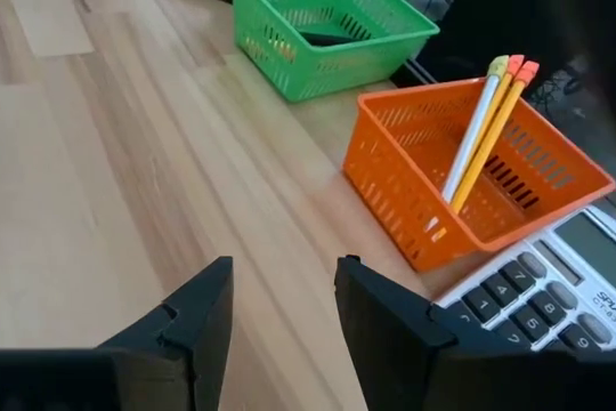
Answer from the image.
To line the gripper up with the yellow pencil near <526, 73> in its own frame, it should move 0.191 m right and 0.053 m up.
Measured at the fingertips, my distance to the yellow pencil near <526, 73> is 0.277 m.
